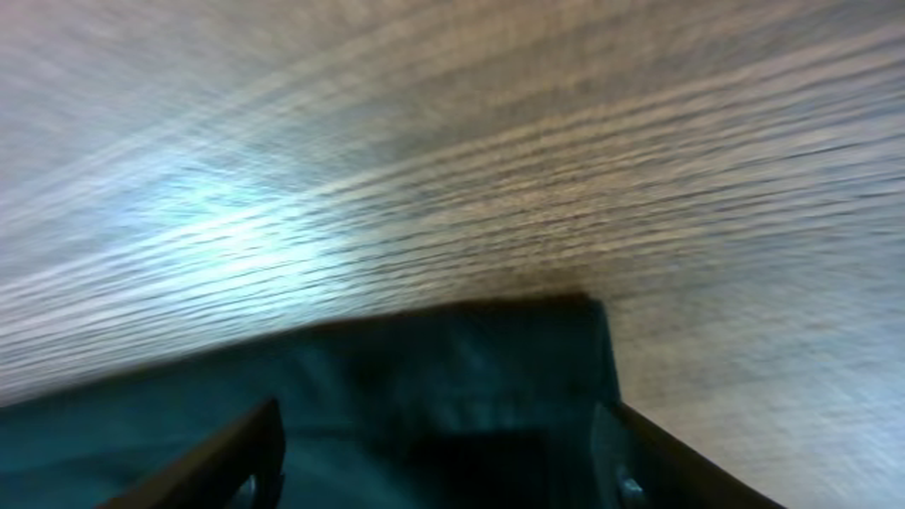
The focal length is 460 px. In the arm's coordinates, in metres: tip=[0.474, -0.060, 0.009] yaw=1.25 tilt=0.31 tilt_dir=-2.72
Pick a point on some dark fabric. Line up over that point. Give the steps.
Dark fabric: pixel (390, 383)
Going straight down, the gripper lands at: (462, 382)
Error right in the image ~ -0.018 m
Error up in the image ~ -0.003 m
Image right, in the arm's axes = (cos(yaw), sin(yaw)) = (cos(1.25), sin(1.25)) = (0.315, 0.949)
Image up, in the arm's axes = (-sin(yaw), cos(yaw)) = (-0.949, 0.315)
Move = error right * image right + error up * image up = -0.018 * (0.315, 0.949) + (-0.003) * (-0.949, 0.315) = (-0.003, -0.018) m
Goal = tip + move = (0.474, -0.060) + (-0.003, -0.018) = (0.471, -0.078) m
Length of the move = sqrt((-0.003)**2 + (-0.018)**2) = 0.018 m
Lined up before the move (within 0.02 m)? 0.018 < 0.02, so yes
